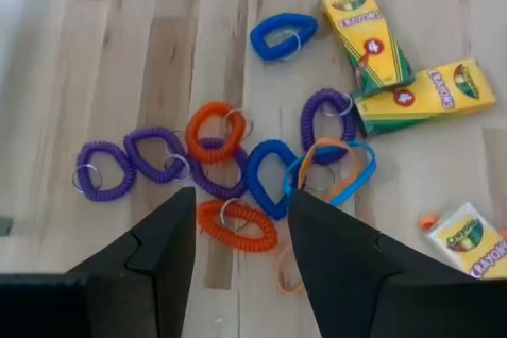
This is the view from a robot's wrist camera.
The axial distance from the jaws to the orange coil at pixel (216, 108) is 18.2cm.
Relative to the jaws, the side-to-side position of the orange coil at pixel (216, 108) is 0.6cm left.
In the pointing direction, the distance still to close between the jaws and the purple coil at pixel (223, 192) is 14.1cm.
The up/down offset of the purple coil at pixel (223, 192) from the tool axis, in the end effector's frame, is 6.6cm down.
